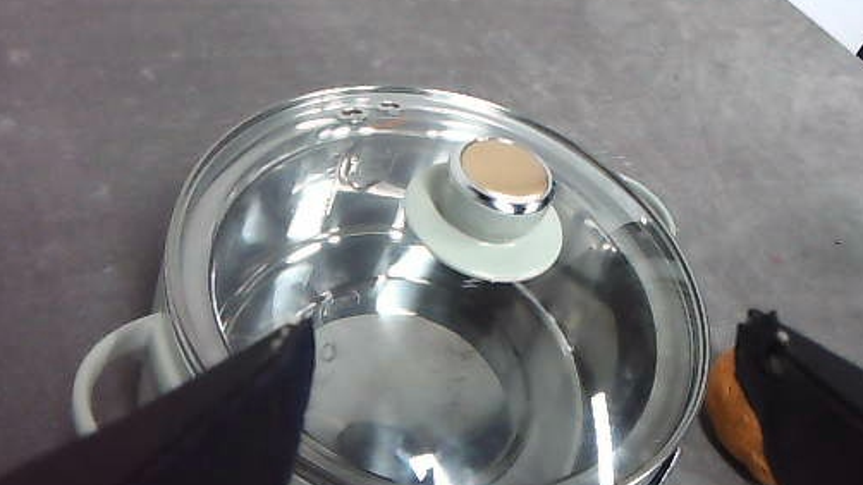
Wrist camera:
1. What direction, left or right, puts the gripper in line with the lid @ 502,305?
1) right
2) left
2
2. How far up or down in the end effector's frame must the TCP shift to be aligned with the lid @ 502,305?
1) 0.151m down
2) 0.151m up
1
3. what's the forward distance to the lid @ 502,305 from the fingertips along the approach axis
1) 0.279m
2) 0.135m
1
